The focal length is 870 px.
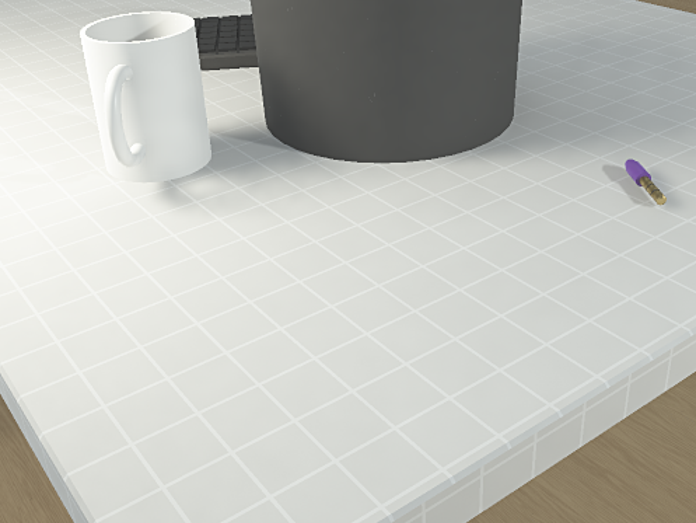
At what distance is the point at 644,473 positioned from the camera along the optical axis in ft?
4.578

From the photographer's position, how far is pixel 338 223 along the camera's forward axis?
0.522m

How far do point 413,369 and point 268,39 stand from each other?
11.50 inches

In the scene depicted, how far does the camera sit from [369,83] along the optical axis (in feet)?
1.844

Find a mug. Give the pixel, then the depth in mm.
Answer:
(147, 94), 551 mm

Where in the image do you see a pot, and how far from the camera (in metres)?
[426,45], 0.549 metres

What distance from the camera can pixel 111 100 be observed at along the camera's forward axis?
1.701 ft

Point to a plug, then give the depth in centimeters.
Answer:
(644, 180), 53.6 centimeters

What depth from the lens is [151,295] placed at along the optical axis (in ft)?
1.522

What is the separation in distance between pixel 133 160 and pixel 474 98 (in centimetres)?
22.9

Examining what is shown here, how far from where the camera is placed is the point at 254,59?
2.541 feet

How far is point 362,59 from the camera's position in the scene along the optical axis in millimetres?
554

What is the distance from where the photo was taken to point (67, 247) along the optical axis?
0.512 meters

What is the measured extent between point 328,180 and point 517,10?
178 millimetres

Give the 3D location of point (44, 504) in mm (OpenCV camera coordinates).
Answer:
(-481, 383, 1407)

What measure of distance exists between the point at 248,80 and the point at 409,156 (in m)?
0.223

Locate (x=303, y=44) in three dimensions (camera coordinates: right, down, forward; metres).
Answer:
(-0.030, -0.143, 0.565)
